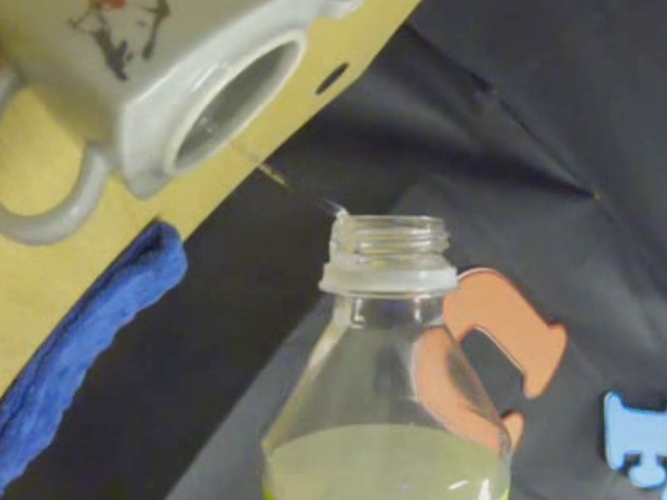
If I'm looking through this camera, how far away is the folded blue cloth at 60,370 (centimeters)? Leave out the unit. 39.3
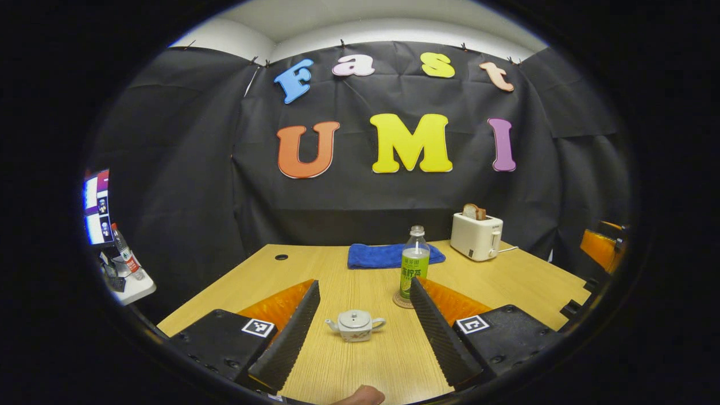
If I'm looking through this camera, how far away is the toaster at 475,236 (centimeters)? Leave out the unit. 49.5
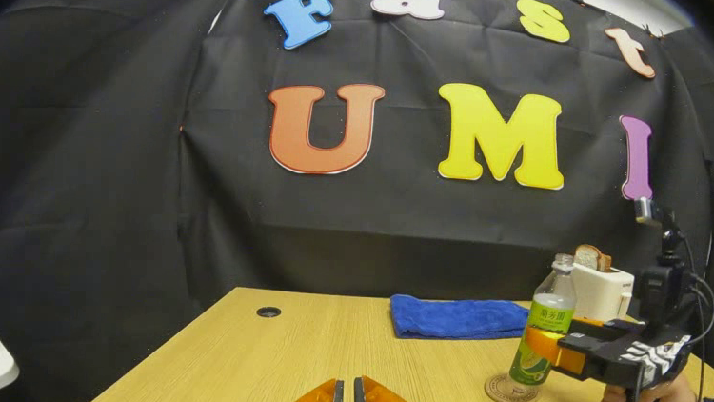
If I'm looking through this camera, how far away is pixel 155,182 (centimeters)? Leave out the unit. 66.3
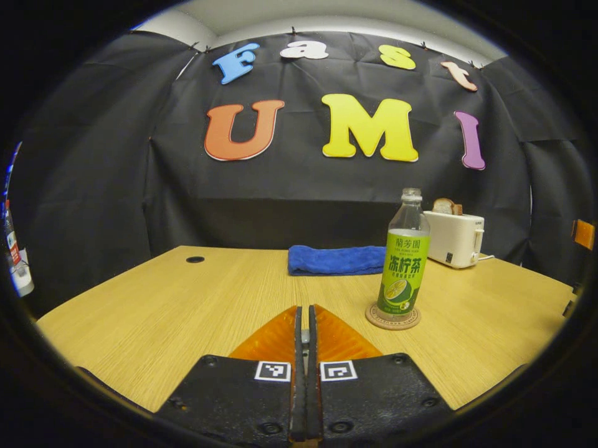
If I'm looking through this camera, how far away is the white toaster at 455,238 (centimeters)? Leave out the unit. 38.1
